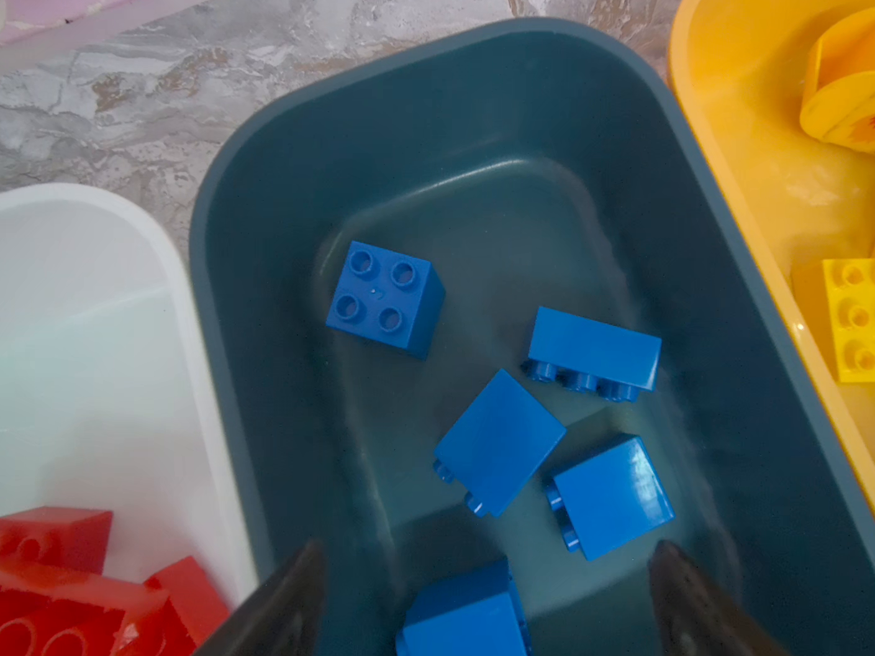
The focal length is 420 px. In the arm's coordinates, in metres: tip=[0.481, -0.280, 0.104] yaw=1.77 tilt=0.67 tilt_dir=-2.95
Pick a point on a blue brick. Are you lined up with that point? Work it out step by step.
Blue brick: pixel (467, 631)
Spot straight below the gripper: (482, 513)
Offset right in the image ≈ -0.005 m
Offset up in the image ≈ -0.036 m
Image right, in the arm's axes = (cos(yaw), sin(yaw)) = (cos(1.77), sin(1.77)) = (-0.198, 0.980)
Image up, in the arm's axes = (-sin(yaw), cos(yaw)) = (-0.980, -0.198)
Move = offset right × image right + offset up × image up = -0.005 × (-0.198, 0.980) + (-0.036) × (-0.980, -0.198) = (0.036, 0.002) m
New position = tip + move = (0.481, -0.280) + (0.036, 0.002) = (0.517, -0.278) m
Length of the move = √(0.036² + 0.002²) = 0.036 m
Lined up (within 0.02 m)? 0.036 ≥ 0.02, so no
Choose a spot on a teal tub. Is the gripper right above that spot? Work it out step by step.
Teal tub: pixel (477, 44)
Spot straight below the gripper: (482, 513)
Offset right in the image ≈ -0.001 m
Offset up in the image ≈ 0.147 m
Image right, in the arm's axes = (cos(yaw), sin(yaw)) = (cos(1.77), sin(1.77)) = (-0.198, 0.980)
Image up, in the arm's axes = (-sin(yaw), cos(yaw)) = (-0.980, -0.198)
Move = offset right × image right + offset up × image up = -0.001 × (-0.198, 0.980) + 0.147 × (-0.980, -0.198) = (-0.144, -0.030) m
New position = tip + move = (0.481, -0.280) + (-0.144, -0.030) = (0.337, -0.310) m
Length of the move = √((-0.144)² + (-0.030)²) = 0.147 m
Lined up (within 0.02 m)? 0.147 ≥ 0.02, so no
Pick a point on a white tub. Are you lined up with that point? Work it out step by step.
White tub: pixel (58, 218)
Spot straight below the gripper: (482, 513)
Offset right in the image ≈ -0.141 m
Offset up in the image ≈ 0.093 m
Image right, in the arm's axes = (cos(yaw), sin(yaw)) = (cos(1.77), sin(1.77)) = (-0.198, 0.980)
Image up, in the arm's axes = (-sin(yaw), cos(yaw)) = (-0.980, -0.198)
Move = offset right × image right + offset up × image up = -0.141 × (-0.198, 0.980) + 0.093 × (-0.980, -0.198) = (-0.063, -0.157) m
New position = tip + move = (0.481, -0.280) + (-0.063, -0.157) = (0.418, -0.437) m
Length of the move = √((-0.063)² + (-0.157)²) = 0.169 m
Lined up (within 0.02 m)? 0.169 ≥ 0.02, so no
